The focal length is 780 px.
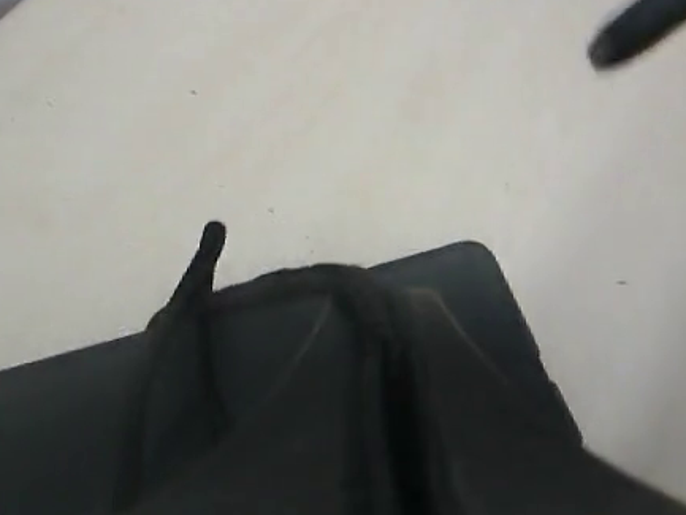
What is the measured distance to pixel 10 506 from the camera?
29.9 cm

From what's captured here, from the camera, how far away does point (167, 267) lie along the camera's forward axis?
41.3 centimetres

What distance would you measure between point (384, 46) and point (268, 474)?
452mm

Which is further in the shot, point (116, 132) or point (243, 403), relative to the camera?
point (116, 132)

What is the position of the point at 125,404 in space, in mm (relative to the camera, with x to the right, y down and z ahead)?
(-83, 56, 316)

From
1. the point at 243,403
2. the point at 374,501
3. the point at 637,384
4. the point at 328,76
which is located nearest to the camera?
the point at 374,501

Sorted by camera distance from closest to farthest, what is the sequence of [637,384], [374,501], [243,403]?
[374,501] < [243,403] < [637,384]

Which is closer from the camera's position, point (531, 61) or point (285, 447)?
point (285, 447)

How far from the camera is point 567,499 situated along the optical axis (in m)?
0.062

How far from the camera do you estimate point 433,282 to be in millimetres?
347

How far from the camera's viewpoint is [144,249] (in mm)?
417

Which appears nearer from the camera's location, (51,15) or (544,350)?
(544,350)

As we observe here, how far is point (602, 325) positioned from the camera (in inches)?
16.12

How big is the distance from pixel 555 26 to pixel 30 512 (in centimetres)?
41.2

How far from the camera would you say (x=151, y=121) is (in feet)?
1.494

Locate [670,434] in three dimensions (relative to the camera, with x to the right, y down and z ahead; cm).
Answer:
(15.9, 8.6, 38.5)

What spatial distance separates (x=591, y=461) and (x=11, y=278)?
0.384 meters

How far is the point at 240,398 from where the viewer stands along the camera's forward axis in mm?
320

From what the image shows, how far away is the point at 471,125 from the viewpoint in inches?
18.38

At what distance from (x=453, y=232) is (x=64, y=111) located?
23.4cm

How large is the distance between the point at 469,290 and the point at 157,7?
292mm

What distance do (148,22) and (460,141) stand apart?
8.33 inches

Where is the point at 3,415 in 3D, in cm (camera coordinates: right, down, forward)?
(-12.7, 5.8, 31.1)
